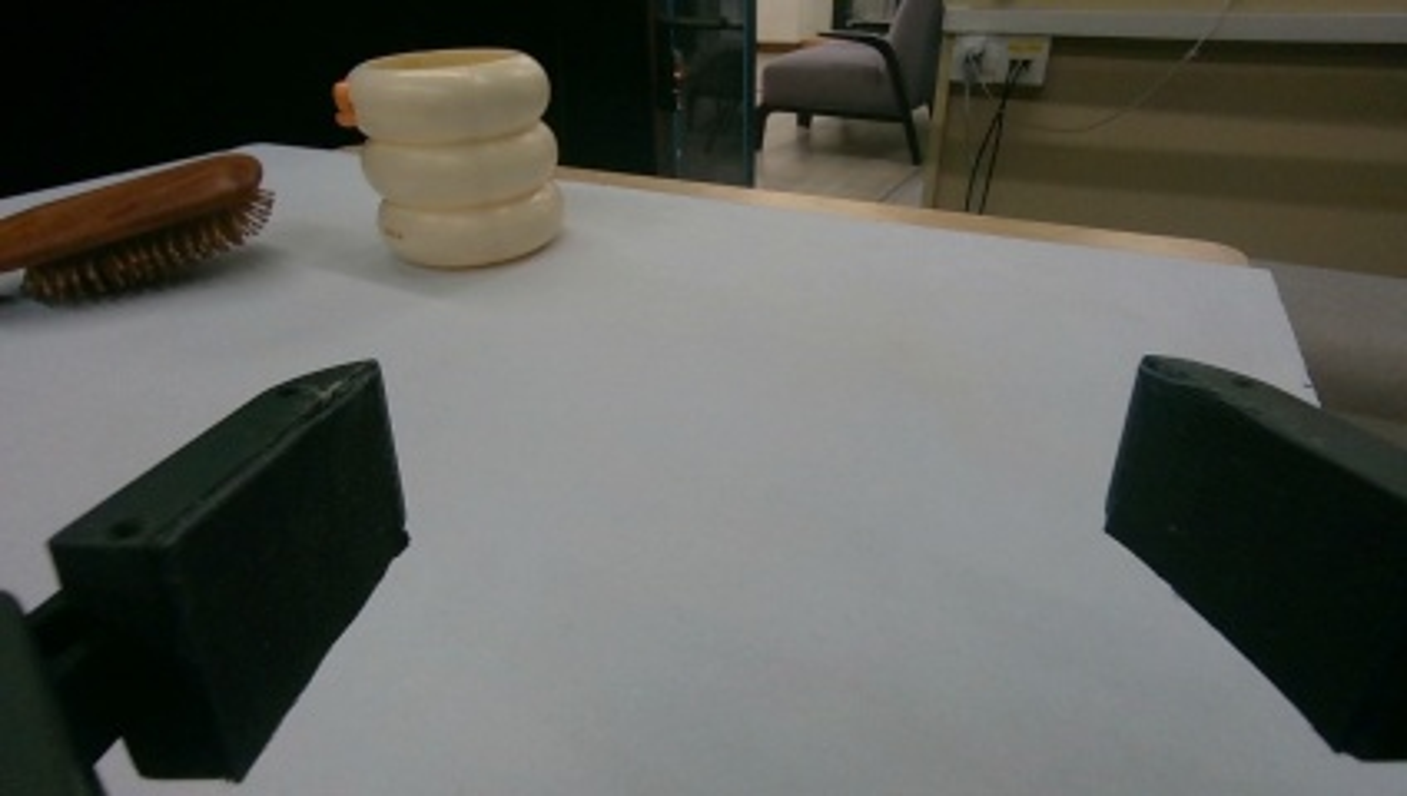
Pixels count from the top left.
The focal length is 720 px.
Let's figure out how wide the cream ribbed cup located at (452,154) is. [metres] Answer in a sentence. Width-wise, the cream ribbed cup located at (452,154) comes in at 0.101m.
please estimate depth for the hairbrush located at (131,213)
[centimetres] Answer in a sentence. In this image, the depth of the hairbrush located at (131,213) is roughly 35.0cm.
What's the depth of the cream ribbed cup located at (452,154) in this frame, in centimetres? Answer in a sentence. From where the picture was taken, the cream ribbed cup located at (452,154) is about 35.6cm away.
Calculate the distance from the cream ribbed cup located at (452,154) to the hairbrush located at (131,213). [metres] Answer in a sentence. The direct distance between the cream ribbed cup located at (452,154) and the hairbrush located at (131,213) works out to 0.159m.
